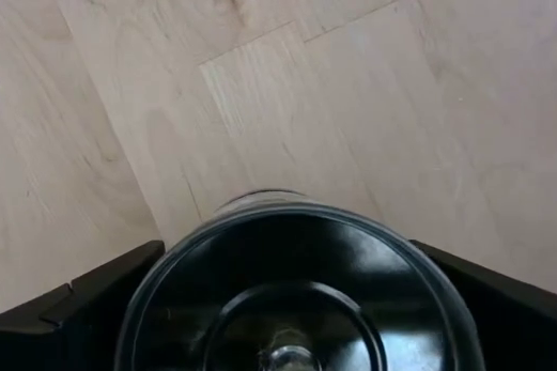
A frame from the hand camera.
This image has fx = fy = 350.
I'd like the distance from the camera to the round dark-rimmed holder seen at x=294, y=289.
0.072 meters.
